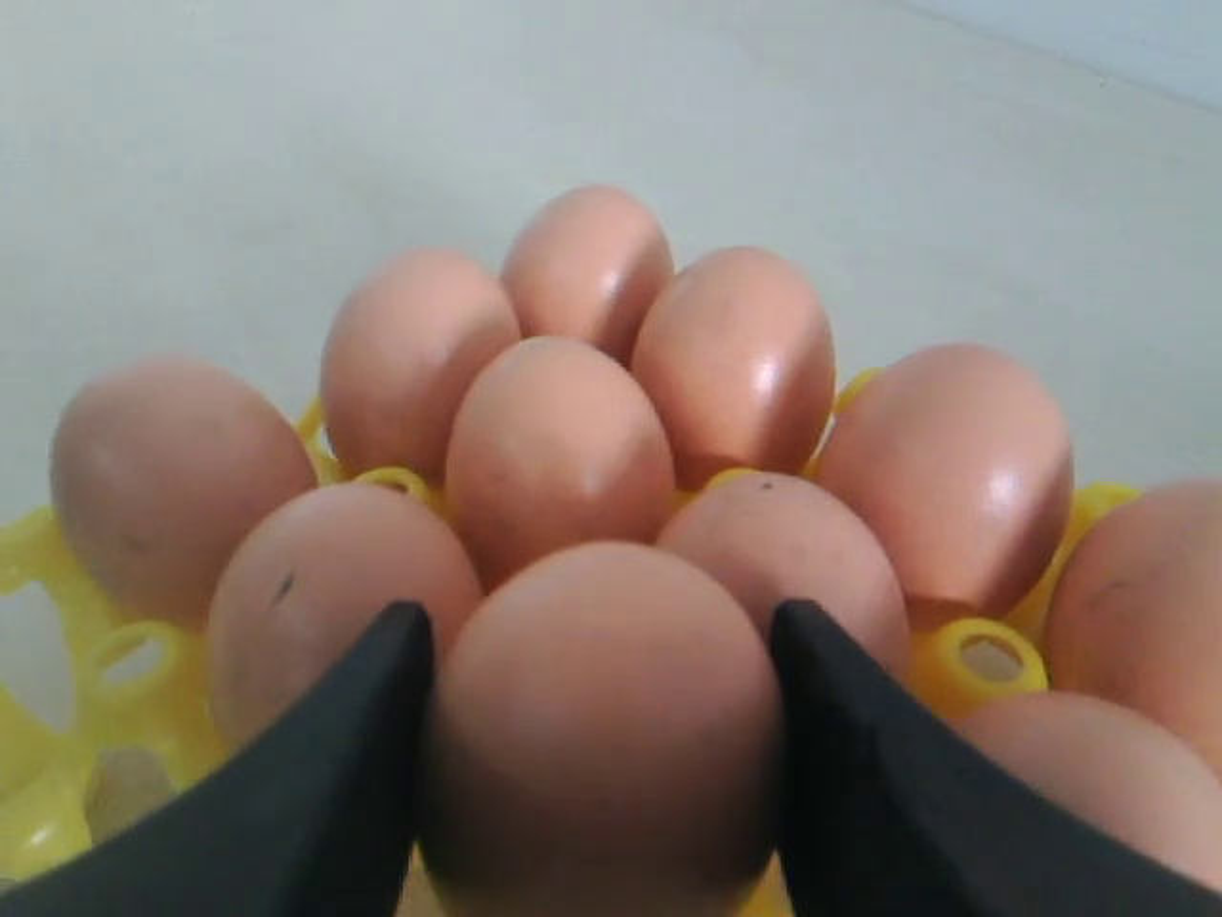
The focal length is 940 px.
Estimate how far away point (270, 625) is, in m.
0.12
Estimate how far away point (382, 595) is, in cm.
12.6
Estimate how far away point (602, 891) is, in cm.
9.1
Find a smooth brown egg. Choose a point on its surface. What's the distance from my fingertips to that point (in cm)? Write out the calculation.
Where the fingertips would meet: at (603, 668), depth ≈ 12.0 cm
Smooth brown egg: at (417, 333), depth ≈ 17.8 cm
Ahead = object depth - fingertip depth = 17.8 - 12.0 = 5.8 cm
Right of the fingertips ≈ -3.5 cm
Down from the fingertips ≈ -4.8 cm
Straight-line distance = √(ahead² + right² + down²) = √(5.8² + (-3.5)² + (-4.8)²) = 8.3 cm
